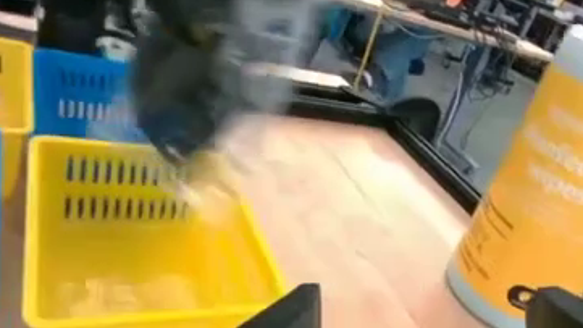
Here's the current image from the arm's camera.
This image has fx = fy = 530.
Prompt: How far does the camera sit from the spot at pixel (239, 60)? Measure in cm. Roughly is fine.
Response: 22 centimeters.

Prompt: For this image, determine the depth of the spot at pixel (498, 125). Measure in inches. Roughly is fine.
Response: 143 inches.

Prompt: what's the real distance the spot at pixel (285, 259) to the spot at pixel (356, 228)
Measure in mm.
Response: 87 millimeters.

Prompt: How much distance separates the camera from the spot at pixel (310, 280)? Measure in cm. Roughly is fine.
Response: 36 centimeters.

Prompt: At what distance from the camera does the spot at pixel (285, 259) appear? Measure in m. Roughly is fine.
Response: 0.38 meters.

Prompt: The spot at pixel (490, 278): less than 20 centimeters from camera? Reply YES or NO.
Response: NO.

